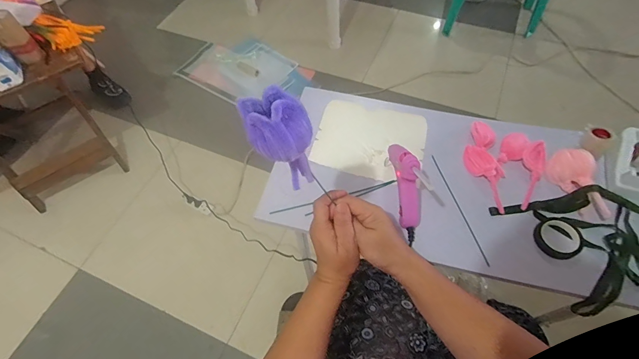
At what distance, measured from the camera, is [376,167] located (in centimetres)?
55.2

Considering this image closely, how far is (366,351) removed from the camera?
1.782ft

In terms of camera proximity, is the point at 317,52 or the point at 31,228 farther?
the point at 317,52

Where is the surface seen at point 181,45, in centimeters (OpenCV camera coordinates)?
(-67.8, -66.1, 167.8)

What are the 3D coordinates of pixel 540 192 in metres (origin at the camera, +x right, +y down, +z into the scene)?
(0.337, 0.019, 0.518)

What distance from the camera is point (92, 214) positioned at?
1257 mm

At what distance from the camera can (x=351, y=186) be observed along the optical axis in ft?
1.76

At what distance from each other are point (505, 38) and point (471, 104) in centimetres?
42.5

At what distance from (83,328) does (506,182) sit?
134.3 centimetres

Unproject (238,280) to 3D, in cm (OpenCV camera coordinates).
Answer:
(-27.1, 33.8, 114.1)

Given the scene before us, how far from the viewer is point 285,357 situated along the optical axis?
406 millimetres

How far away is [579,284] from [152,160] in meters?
1.36

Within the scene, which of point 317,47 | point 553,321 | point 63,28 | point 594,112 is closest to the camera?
point 553,321

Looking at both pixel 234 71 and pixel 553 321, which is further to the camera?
pixel 234 71

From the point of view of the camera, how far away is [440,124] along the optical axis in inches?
23.18

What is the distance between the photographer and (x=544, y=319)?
0.66 meters

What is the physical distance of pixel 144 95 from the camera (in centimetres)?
158.0

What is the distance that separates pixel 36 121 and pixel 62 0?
79.1cm

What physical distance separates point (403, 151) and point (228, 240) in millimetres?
873

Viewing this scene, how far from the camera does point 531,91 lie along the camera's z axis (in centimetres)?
147.6

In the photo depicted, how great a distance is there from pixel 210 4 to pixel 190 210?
1.19 meters

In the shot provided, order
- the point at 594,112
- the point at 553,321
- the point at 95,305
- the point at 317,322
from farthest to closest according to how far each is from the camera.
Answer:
1. the point at 594,112
2. the point at 95,305
3. the point at 553,321
4. the point at 317,322

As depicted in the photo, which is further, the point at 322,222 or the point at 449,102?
the point at 449,102
